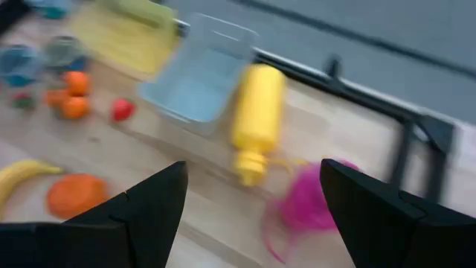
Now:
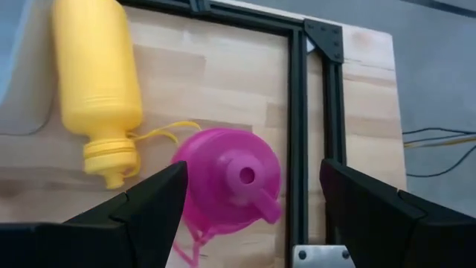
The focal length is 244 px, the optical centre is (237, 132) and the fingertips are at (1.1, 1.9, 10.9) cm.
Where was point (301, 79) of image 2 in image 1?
[402, 155]
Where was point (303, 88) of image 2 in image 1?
[401, 162]
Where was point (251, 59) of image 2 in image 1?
[364, 132]
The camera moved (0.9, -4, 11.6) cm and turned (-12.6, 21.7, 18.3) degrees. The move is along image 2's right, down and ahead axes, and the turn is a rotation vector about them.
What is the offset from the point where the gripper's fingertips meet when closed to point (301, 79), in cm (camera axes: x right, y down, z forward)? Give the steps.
In image 1: (402, 155)
Lens distortion: small, but the parallax is too slight for a reliable depth
Depth by eye ≈ 32.6 cm
Right of the camera = (x − centre x) × depth ÷ focal length = (301 − 237) × 32.6 ÷ 244 = 8.6 cm
Down from the camera = (y − centre y) × depth ÷ focal length = (79 − 132) × 32.6 ÷ 244 = -7.1 cm
Offset = (right, down, depth) − fingertips = (8.6, -7.1, 32.6) − (1.1, 1.9, 10.9) = (7.5, -9.0, 21.7) cm
Would closing now pinch that exact spot? no
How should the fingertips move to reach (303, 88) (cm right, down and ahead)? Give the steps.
In image 1: (401, 162)
Lens distortion: small, but the parallax is too slight for a reliable depth
Depth by eye ≈ 32.2 cm
Right of the camera = (x − centre x) × depth ÷ focal length = (303 − 237) × 32.2 ÷ 244 = 8.7 cm
Down from the camera = (y − centre y) × depth ÷ focal length = (88 − 132) × 32.2 ÷ 244 = -5.8 cm
Offset = (right, down, depth) − fingertips = (8.7, -5.8, 32.2) − (1.1, 1.9, 10.9) = (7.6, -7.7, 21.3) cm
Would closing now pinch that exact spot? no
